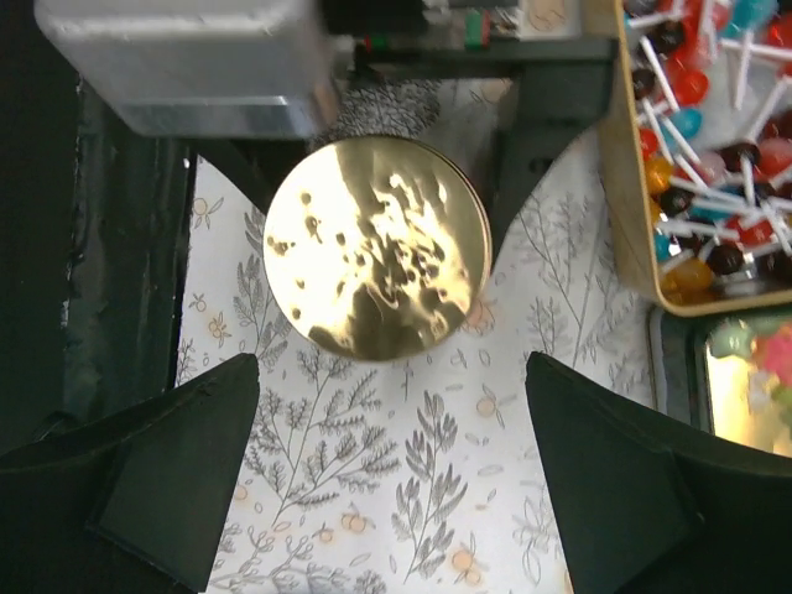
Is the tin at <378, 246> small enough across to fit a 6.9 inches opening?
yes
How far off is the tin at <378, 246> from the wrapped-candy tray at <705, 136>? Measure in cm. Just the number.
15.5
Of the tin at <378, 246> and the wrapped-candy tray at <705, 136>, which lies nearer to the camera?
tin
